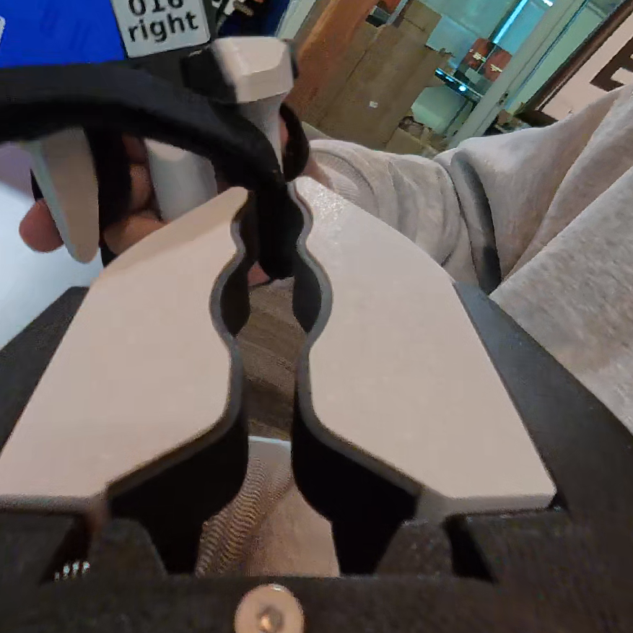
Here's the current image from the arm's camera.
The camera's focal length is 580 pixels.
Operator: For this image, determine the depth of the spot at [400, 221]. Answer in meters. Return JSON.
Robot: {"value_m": 0.332}
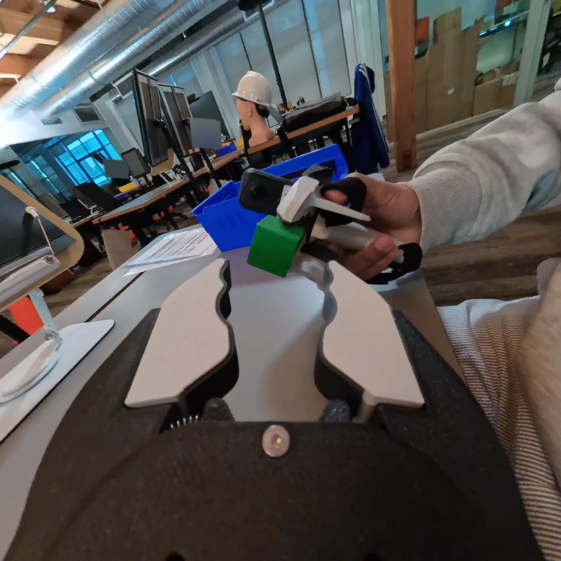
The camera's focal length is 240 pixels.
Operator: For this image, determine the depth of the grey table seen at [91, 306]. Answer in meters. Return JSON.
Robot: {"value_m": 0.524}
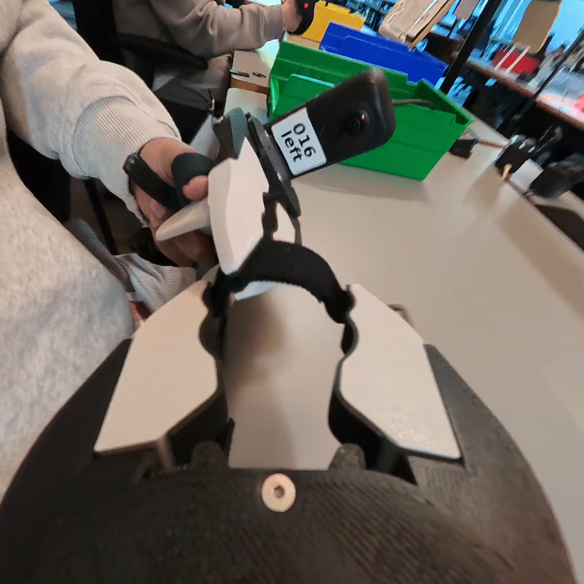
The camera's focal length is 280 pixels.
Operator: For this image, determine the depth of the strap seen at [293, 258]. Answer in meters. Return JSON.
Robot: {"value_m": 0.114}
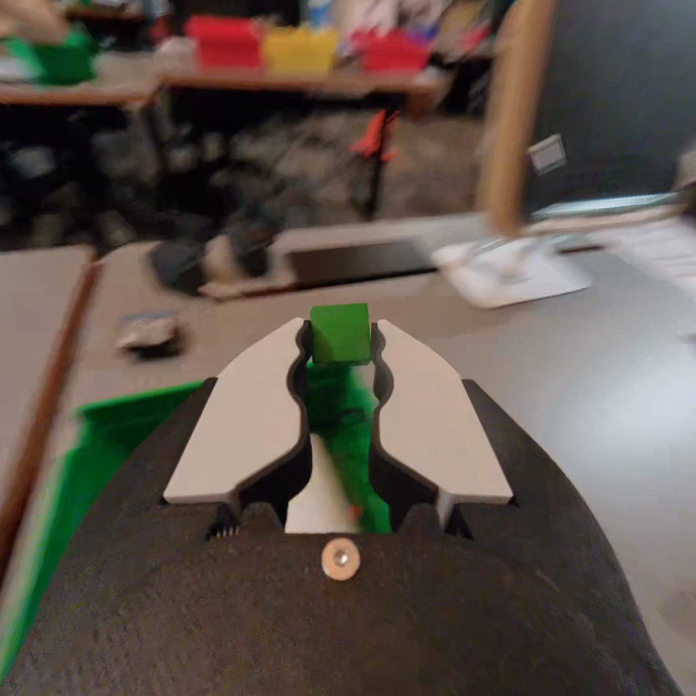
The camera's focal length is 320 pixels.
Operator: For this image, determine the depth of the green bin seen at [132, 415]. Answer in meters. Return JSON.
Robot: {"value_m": 0.245}
